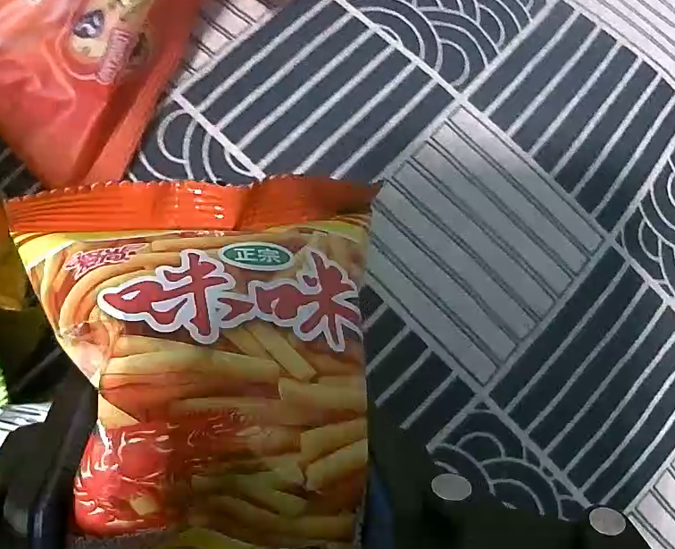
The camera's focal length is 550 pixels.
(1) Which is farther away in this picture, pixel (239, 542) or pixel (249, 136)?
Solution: pixel (249, 136)
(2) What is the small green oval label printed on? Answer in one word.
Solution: Bag
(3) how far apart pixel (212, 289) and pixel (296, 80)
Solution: 5.0 inches
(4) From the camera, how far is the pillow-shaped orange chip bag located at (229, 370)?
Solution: 3.3 inches
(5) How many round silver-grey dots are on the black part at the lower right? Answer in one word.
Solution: Two
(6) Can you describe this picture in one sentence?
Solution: A black gripper is around an orange snack bag with large red Chinese characters, above a dark and light grey patterned cloth with a red packet at the upper left.
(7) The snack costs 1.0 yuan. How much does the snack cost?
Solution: 1.0 yuan
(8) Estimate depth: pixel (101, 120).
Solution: 6.6 inches
